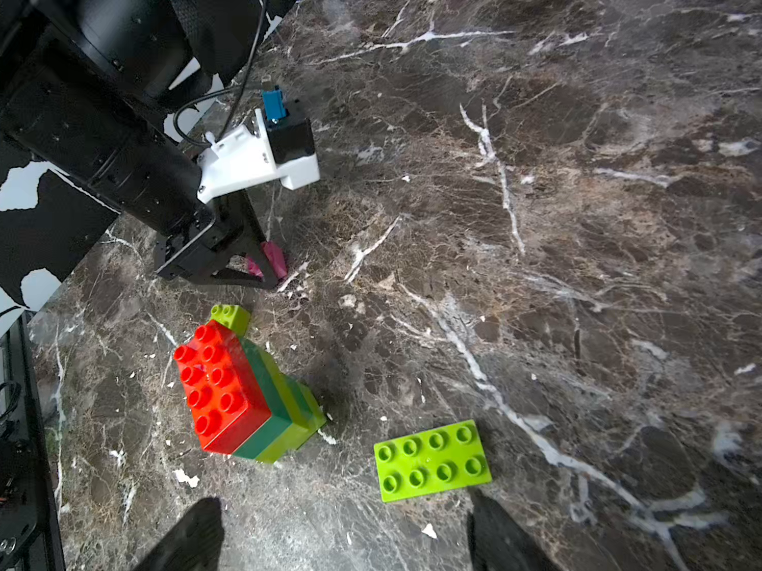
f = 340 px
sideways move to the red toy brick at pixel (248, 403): left: 5 cm
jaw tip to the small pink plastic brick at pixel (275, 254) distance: 27 cm
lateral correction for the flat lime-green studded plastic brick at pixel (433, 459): right
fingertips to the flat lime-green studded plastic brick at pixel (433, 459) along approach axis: 8 cm
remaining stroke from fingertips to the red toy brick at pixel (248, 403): 7 cm
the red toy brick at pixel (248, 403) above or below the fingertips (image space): above
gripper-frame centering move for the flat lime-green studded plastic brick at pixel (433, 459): right: 5 cm, down: 7 cm
